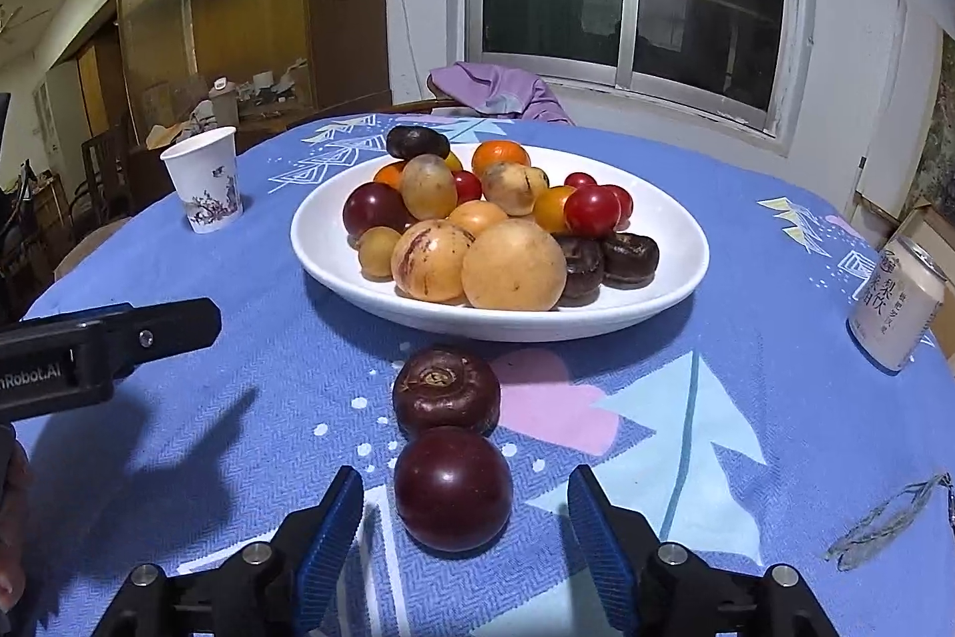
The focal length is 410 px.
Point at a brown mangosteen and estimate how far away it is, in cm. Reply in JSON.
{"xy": [446, 388], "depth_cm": 15.3}
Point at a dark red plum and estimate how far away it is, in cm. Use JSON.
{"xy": [452, 487], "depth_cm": 11.4}
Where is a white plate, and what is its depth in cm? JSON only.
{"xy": [678, 287], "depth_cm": 16.8}
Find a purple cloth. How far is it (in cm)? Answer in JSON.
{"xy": [498, 90], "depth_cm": 91.5}
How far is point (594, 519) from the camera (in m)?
0.089
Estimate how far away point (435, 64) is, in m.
1.147
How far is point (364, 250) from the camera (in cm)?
20.8
